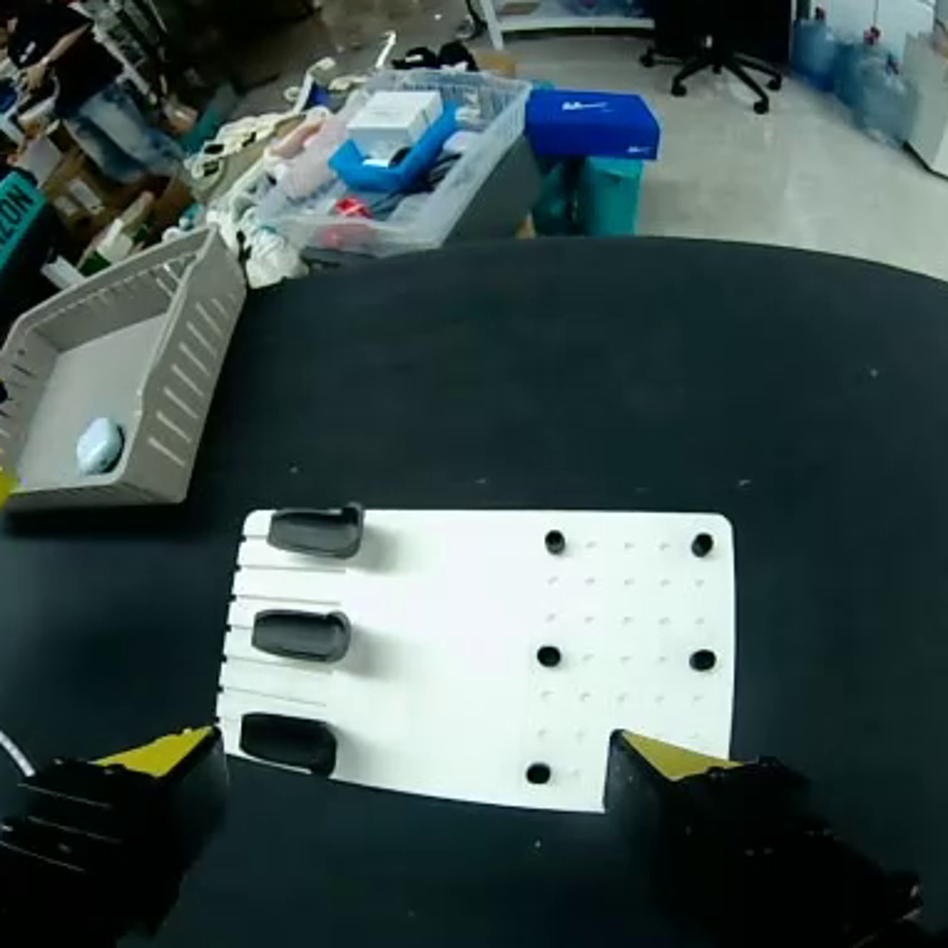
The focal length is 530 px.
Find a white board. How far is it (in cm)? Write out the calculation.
Position in the image: (441, 702)
Edge pixels: (473, 800), (480, 511)
Apparent size = √((480 - 473)² + (800 - 511)²) = 289 px
True size ≈ 15.8 cm
Distance = focal length × true size / apparent size = 530 × 15.8 / 289 = 29.0 cm
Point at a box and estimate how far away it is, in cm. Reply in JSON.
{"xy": [568, 120], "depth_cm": 84.1}
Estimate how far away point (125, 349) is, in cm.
47.0
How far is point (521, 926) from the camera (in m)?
0.228
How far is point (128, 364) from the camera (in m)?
0.460
